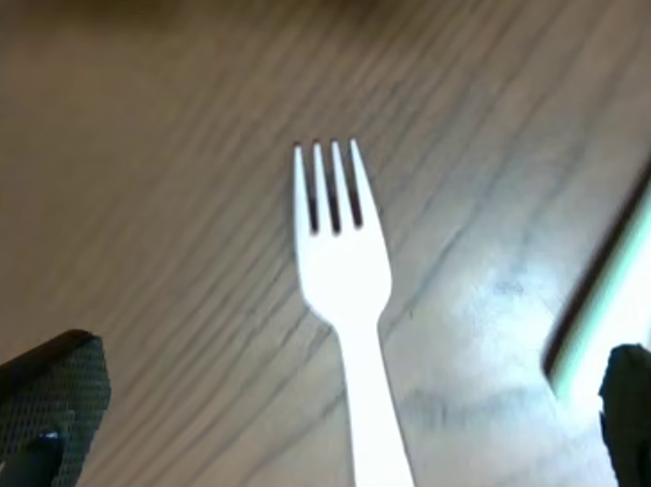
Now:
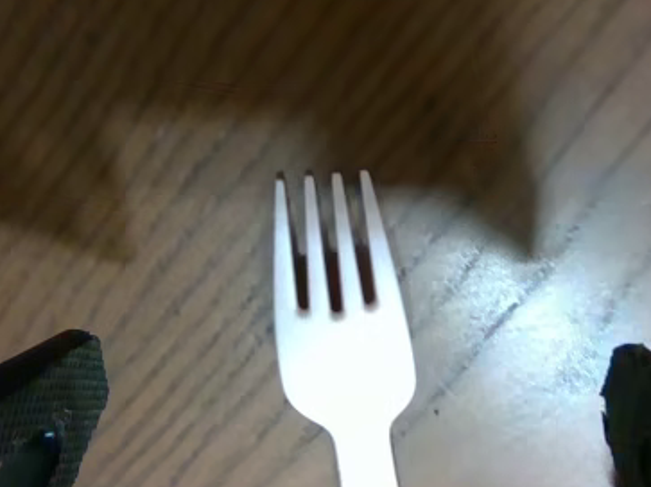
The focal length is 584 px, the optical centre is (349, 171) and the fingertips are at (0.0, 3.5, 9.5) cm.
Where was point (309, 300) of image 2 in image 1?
[318, 224]
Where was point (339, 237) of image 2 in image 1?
[338, 184]
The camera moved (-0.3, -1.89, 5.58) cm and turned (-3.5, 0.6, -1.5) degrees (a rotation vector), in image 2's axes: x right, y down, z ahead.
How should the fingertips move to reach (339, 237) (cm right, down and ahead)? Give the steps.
In image 1: (338, 184)
Lens distortion: small
Corrected for the turn = (338, 184) rotated by (3.5, -0.6, 1.5) degrees = (332, 148)
Parallax in y = 148 - 237 = -89 px
Pixels from centre = 148 - 171 = -23 px
Depth = (focal length · move down - pixels from centre · move ahead) / parallax = (584 · (-1.89) - (-23) · 5.58) / (-89) = (-1103.76 - (-128.34)) / (-89) = -975.42 / (-89) = 11.0 cm
Right of the camera = (x - centre x) · depth / focal length = (339 - 349) · 11.0 / 584 = -0.2 cm
Down from the camera = (y - centre y) · depth / focal length = (237 - 171) · 11.0 / 584 = 1.2 cm
From the fingertips = (right, down, depth) - fingertips = (-0.2, 1.2, 11.0) - (0.0, 3.5, 9.5) = (-0.2, -2.3, 1.5) cm
Between the fingers? no
